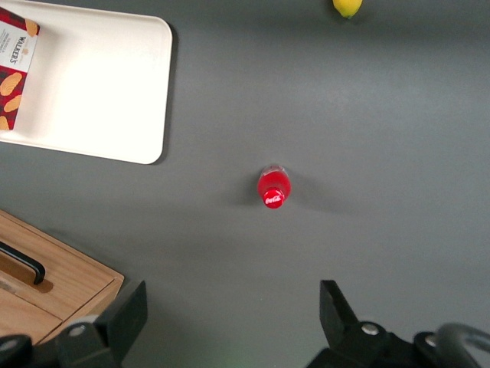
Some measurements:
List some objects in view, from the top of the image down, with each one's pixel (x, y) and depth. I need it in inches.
- red Walkers cookie box: [18, 35]; 20.1 in
- white tray: [96, 82]; 21.6 in
- red Coca-Cola bottle: [274, 186]; 15.8 in
- wooden drawer box: [74, 285]; 20.9 in

